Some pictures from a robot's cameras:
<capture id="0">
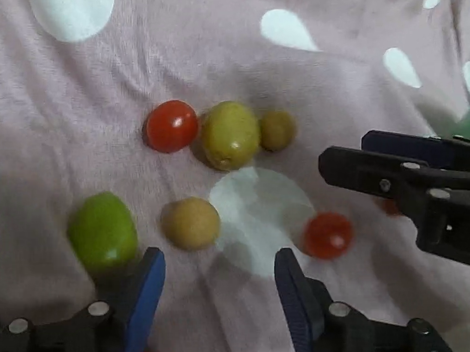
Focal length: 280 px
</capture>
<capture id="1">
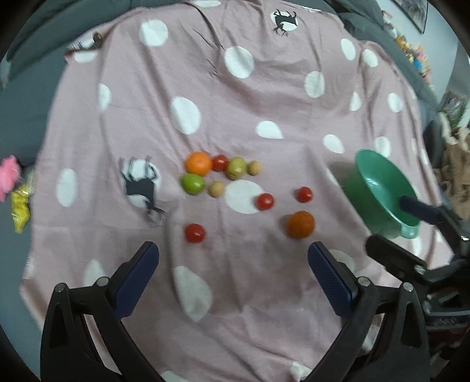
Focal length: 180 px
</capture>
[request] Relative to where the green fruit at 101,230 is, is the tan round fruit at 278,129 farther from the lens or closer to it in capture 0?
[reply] farther
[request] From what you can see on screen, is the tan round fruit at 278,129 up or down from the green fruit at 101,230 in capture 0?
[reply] up
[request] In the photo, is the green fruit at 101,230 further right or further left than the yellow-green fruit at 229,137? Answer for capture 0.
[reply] left
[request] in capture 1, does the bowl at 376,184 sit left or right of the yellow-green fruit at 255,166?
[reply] right
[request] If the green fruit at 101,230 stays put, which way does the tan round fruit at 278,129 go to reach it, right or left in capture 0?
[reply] left
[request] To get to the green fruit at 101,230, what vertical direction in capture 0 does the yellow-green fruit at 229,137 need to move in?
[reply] down
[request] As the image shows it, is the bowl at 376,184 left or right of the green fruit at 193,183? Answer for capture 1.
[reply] right
